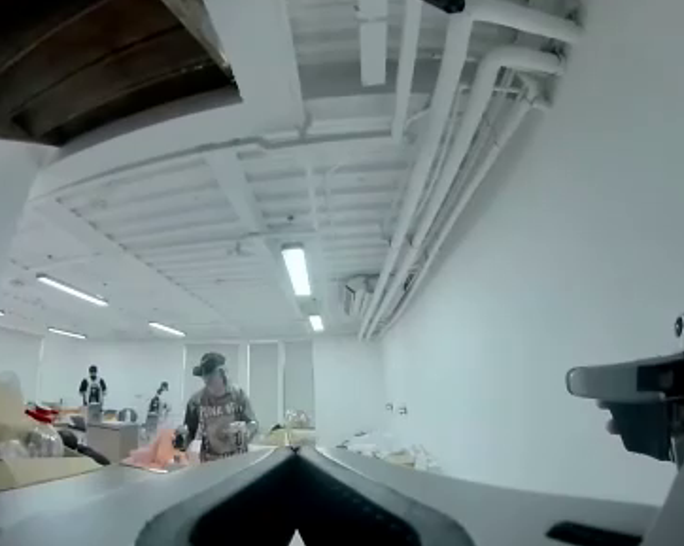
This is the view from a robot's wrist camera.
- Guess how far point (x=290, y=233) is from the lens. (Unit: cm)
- 241.8 cm
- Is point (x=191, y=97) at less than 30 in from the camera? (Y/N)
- N
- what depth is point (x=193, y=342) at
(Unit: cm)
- 455.6 cm
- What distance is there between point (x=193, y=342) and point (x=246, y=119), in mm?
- 4443 mm
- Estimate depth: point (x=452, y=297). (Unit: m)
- 2.423 m
